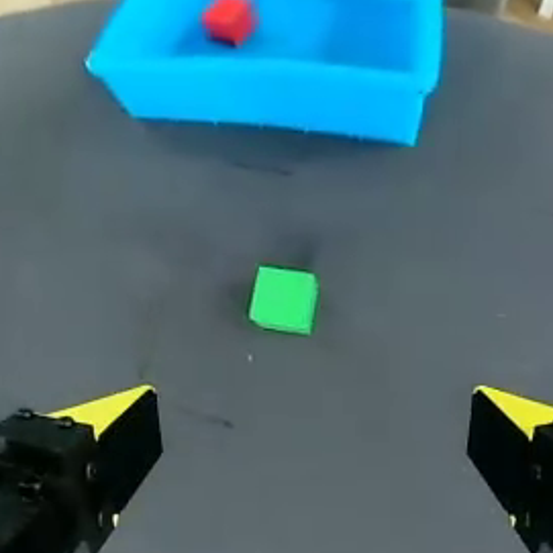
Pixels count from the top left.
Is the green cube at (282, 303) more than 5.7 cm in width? No
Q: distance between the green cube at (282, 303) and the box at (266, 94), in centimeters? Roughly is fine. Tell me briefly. Straight line: 13 cm.
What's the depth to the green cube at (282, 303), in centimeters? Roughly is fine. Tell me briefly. Approximately 22 cm.
